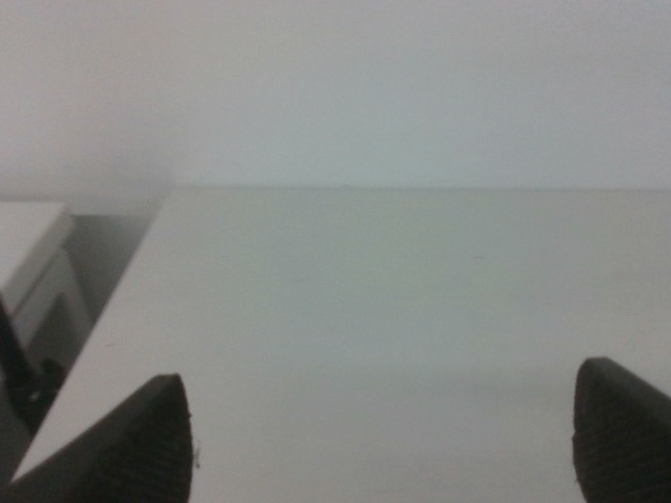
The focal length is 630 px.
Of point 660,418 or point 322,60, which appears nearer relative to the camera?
point 660,418

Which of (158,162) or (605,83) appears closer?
(605,83)

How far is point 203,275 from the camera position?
540 mm

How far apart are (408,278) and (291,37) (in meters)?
0.240

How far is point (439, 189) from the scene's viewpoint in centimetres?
64.7

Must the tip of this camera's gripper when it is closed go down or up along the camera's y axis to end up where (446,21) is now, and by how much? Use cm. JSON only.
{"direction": "up", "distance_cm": 23.2}

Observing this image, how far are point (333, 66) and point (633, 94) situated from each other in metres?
0.278

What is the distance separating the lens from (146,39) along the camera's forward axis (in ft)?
1.903

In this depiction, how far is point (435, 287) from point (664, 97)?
0.288m

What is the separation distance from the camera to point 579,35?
21.64 inches

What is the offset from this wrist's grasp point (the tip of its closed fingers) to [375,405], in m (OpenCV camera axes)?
(0.016, 0.069, 0.290)

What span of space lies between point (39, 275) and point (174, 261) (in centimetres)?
13.9

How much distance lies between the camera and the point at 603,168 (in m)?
0.620

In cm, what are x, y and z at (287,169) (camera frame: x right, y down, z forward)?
(-4.9, -8.3, 64.4)

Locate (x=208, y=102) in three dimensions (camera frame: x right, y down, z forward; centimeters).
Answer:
(-12.0, -14.2, 61.0)

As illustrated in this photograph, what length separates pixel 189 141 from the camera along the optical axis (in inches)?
24.95

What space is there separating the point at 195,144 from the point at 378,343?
299mm

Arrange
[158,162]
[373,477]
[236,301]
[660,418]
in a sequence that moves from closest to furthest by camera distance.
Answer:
1. [660,418]
2. [373,477]
3. [236,301]
4. [158,162]

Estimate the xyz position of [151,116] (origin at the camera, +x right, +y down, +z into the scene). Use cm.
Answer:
(-17.7, -13.0, 62.2)

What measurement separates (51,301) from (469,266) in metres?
0.397

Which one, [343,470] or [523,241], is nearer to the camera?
[343,470]

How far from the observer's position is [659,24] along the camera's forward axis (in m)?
0.540

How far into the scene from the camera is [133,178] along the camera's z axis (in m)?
0.662

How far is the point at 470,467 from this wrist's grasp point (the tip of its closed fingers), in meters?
0.272

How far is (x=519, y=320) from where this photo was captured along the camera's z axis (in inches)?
18.71

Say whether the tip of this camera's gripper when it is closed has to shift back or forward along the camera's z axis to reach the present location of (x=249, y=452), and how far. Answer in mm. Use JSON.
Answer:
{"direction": "forward", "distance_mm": 264}

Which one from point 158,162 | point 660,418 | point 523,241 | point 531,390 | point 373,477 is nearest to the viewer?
point 660,418
